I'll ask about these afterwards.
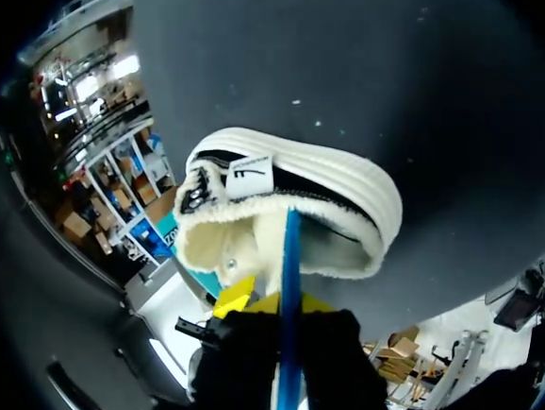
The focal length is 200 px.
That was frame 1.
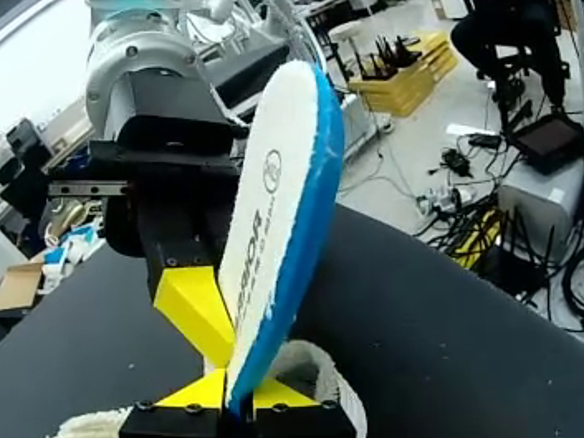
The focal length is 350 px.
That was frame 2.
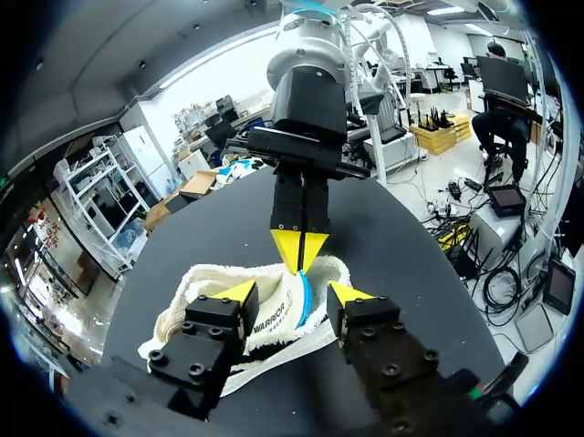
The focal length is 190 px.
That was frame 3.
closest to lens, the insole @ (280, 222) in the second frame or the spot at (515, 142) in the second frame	insole @ (280, 222) in the second frame
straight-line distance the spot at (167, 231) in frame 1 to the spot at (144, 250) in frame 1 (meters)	3.149
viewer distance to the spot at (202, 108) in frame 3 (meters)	3.710
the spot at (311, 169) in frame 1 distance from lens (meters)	0.121
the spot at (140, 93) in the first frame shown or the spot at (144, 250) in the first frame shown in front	spot at (140, 93) in the first frame shown
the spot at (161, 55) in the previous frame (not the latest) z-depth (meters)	0.212
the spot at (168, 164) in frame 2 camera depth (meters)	0.159
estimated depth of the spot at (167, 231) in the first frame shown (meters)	0.575
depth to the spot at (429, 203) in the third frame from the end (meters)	0.097
